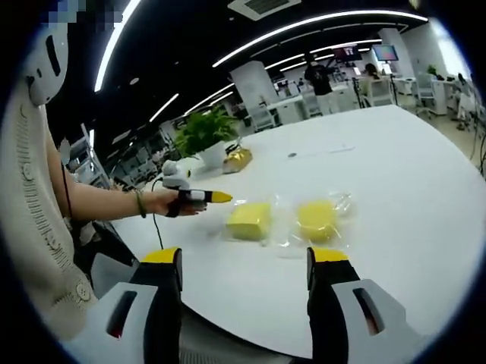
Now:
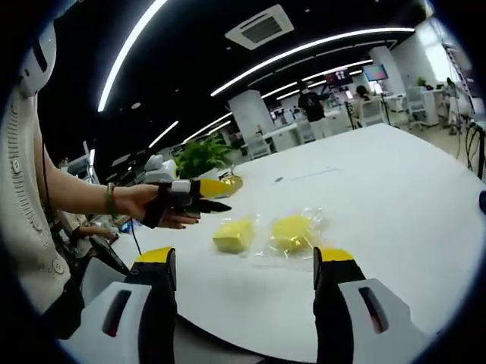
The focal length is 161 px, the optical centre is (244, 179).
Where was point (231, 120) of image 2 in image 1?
[233, 91]
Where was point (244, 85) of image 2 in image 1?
[247, 56]
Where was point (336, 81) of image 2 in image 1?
[343, 56]
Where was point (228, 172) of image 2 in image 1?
[235, 144]
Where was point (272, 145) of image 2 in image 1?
[277, 117]
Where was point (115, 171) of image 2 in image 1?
[116, 149]
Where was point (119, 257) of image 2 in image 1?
[125, 242]
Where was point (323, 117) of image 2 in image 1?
[330, 91]
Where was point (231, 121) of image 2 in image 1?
[233, 92]
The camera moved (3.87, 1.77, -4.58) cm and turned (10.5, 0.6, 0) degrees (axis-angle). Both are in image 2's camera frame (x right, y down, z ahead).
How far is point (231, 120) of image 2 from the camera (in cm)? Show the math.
Match in image 1: (233, 91)
Lens distortion: too large to triangulate
Depth by eye ≈ 510.8 cm
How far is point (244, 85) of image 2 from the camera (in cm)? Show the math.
Match in image 1: (247, 56)
Lens distortion: too large to triangulate
Depth by eye ≈ 475.9 cm
